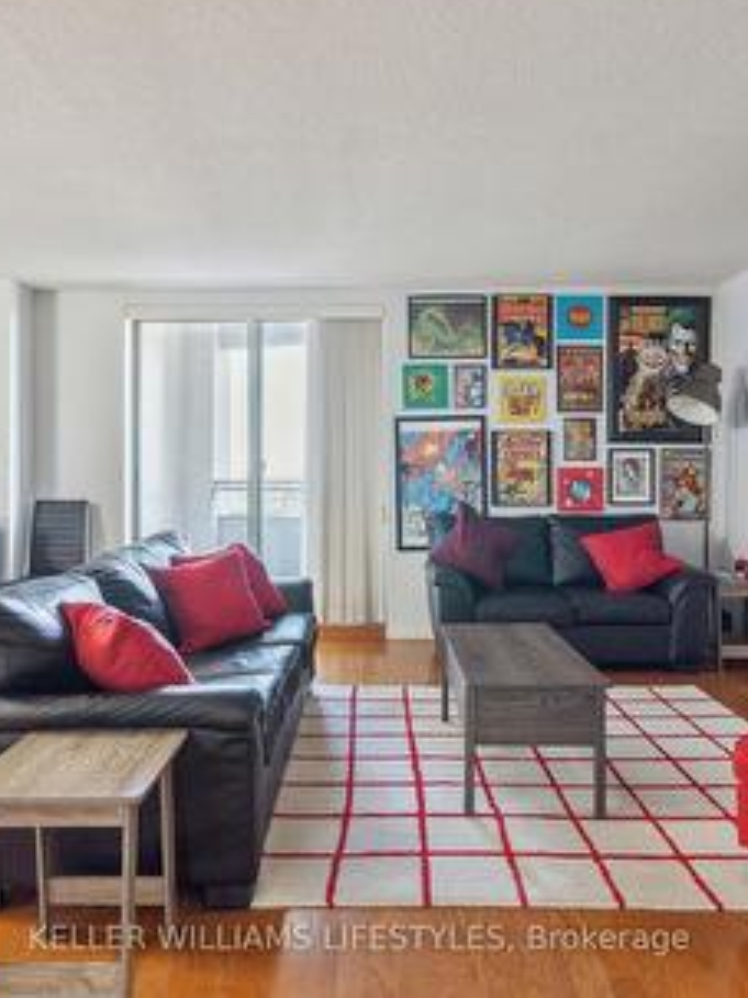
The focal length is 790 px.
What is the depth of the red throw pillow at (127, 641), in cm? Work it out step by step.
Endpoints: (61, 605), (192, 680)
Real span: about 45.5 cm
Span in pixels = sqrt((192 - 61)^2 + (680 - 605)^2) = 151 px
Distance = focal length * real span / span in pixels = 790 * 45.5 / 151 = 238.0 cm
